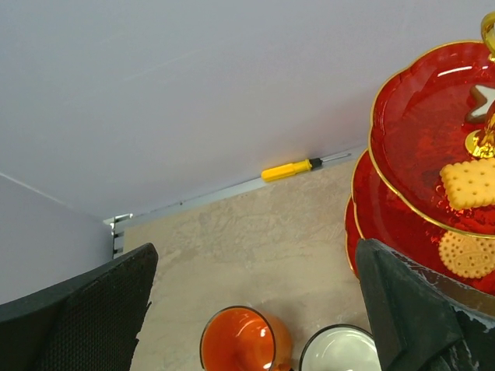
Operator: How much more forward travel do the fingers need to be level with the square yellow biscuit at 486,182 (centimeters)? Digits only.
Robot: 6.5
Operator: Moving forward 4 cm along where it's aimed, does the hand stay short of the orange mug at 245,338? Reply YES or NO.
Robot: YES
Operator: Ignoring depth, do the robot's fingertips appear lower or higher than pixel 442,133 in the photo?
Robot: lower
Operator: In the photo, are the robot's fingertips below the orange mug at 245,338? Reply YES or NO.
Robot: NO
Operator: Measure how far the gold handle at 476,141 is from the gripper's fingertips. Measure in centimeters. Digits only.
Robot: 17.7
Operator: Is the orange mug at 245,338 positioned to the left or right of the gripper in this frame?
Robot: left
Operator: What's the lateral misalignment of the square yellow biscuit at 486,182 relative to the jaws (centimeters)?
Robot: right 14.0
